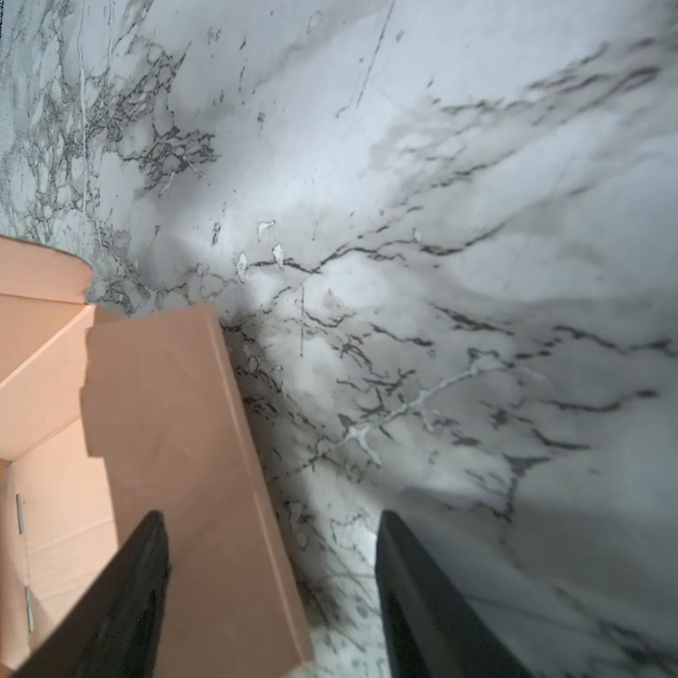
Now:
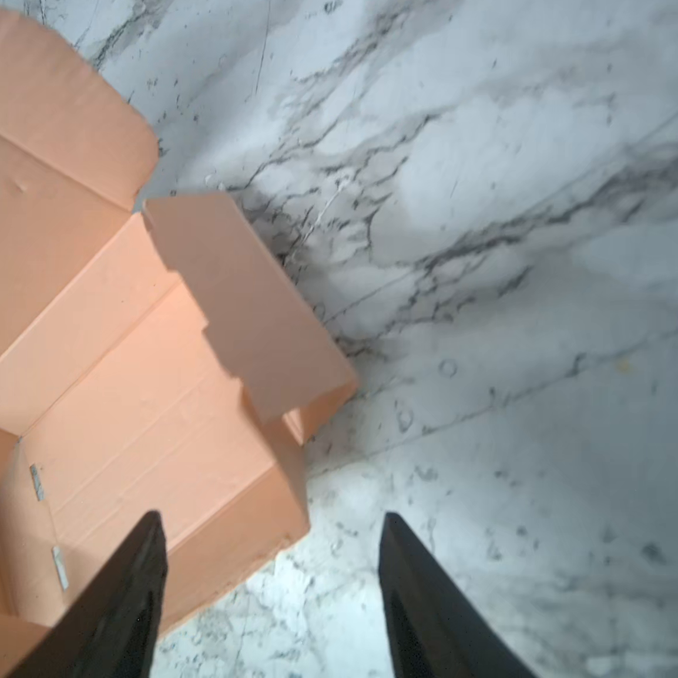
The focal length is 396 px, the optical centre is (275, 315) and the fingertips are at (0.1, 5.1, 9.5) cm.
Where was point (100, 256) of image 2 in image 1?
[56, 339]
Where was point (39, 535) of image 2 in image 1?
[18, 569]
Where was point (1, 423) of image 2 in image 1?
out of view
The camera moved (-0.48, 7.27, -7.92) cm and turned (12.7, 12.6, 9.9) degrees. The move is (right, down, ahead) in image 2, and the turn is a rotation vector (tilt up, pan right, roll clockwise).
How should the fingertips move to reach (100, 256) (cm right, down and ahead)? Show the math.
Same point in image 1: (56, 339)
Lens distortion: small
Without the rotation = (56, 339) rotated by (-12.7, -12.6, -9.9) degrees = (-75, 498)
Shift in y = 498 − 256 = 242 px
Pixels from centre = 498 − 315 = 183 px
Depth = (focal length × move down − pixels from centre × move ahead) ÷ shift = (396 × 7.27 − 183 × (-7.92)) ÷ 242 = (2878.92 − (-1449.36)) ÷ 242 = 4328.28 ÷ 242 = 17.9 cm
Right of the camera ≈ -7.9 cm
Down from the camera ≈ -2.5 cm
Offset = (right, down, depth) − fingertips = (-7.9, -2.5, 17.9) − (0.1, 5.1, 9.5) = (-8.0, -7.6, 8.4) cm
Between the fingers? no
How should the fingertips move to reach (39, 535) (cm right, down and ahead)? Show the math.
Same point in image 1: (18, 569)
Lens distortion: small
Without the rotation = (18, 569) rotated by (-12.7, -12.6, -9.9) degrees = (-135, 872)
Shift in y = 872 − 535 = 337 px
Pixels from centre = 872 − 315 = 557 px
Depth = (focal length × move down − pixels from centre × move ahead) ÷ shift = (396 × 7.27 − 557 × (-7.92)) ÷ 337 = (2878.92 − (-4411.44)) ÷ 337 = 7290.36 ÷ 337 = 21.6 cm
Right of the camera ≈ -12.9 cm
Down from the camera ≈ 11.3 cm
Offset = (right, down, depth) − fingertips = (-12.9, 11.3, 21.6) − (0.1, 5.1, 9.5) = (-13.0, 6.2, 12.1) cm
Between the fingers? no
